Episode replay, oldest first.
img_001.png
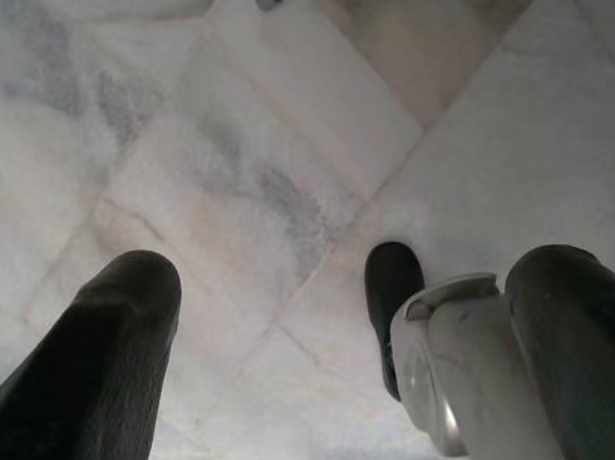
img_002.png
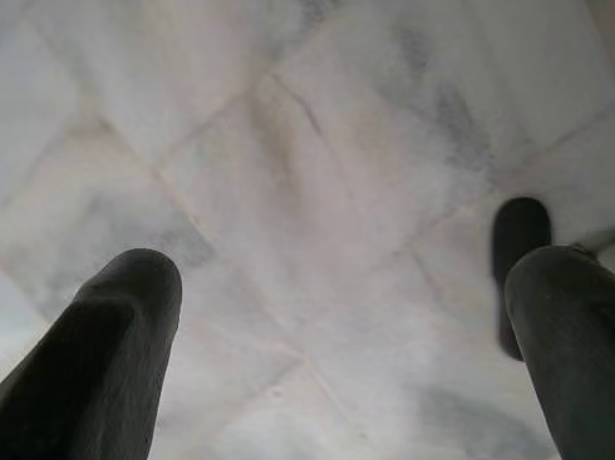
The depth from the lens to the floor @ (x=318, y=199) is 57.9 cm.
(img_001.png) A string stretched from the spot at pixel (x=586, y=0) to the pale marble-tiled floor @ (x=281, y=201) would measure 38.5 cm.
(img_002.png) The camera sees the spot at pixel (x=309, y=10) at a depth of 56.1 cm.
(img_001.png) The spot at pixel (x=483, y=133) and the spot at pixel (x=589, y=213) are 14.1 cm apart.
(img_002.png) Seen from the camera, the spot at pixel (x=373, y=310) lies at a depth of 58.0 cm.
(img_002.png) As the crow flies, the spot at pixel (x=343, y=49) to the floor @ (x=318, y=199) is 16.6 cm.
